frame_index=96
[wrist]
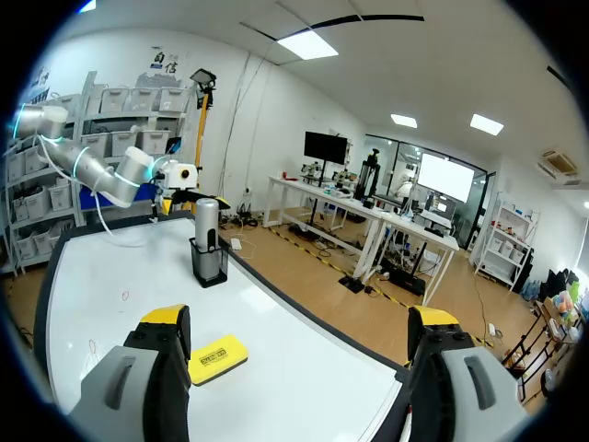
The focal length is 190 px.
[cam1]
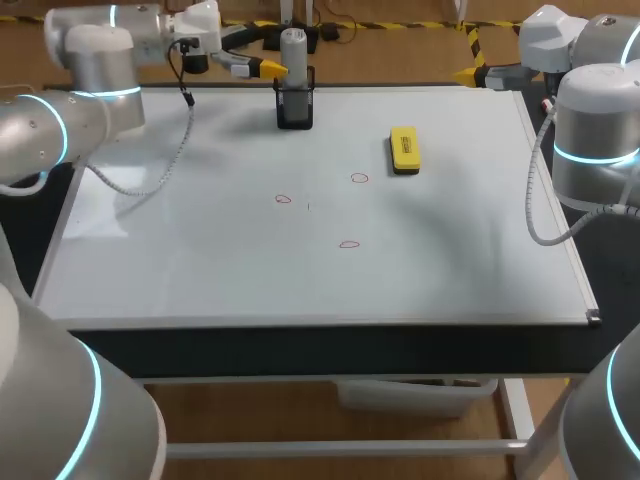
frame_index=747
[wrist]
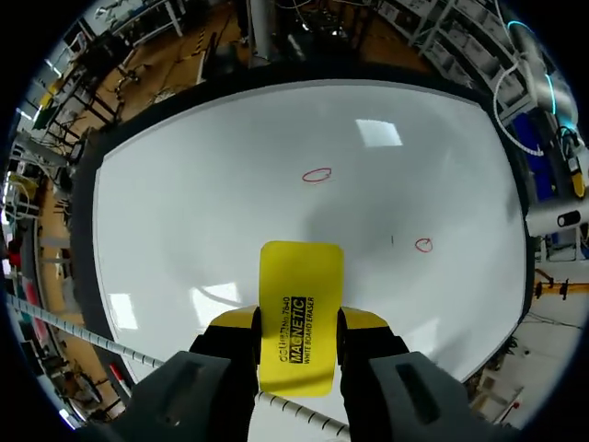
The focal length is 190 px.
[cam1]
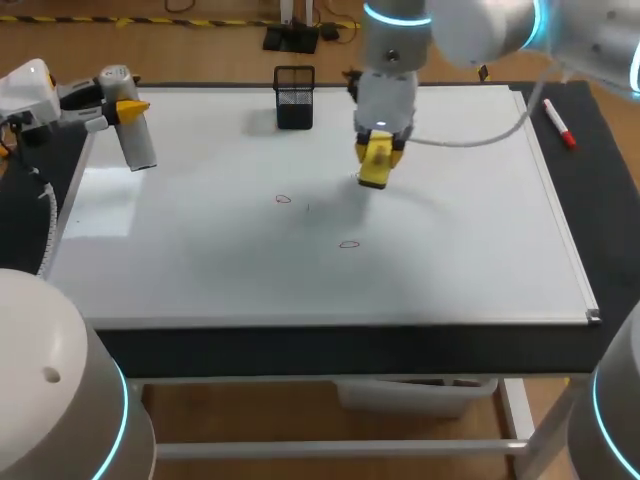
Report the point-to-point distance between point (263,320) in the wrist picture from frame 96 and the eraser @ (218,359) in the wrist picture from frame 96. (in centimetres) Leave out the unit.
14
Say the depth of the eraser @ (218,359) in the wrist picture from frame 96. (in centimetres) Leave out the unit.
22
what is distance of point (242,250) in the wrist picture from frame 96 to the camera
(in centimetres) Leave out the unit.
211
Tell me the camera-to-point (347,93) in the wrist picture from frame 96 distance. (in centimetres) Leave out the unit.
328
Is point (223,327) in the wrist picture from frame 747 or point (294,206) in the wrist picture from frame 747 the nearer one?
point (223,327) in the wrist picture from frame 747
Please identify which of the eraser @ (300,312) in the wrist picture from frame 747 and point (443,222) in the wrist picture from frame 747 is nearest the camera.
eraser @ (300,312) in the wrist picture from frame 747
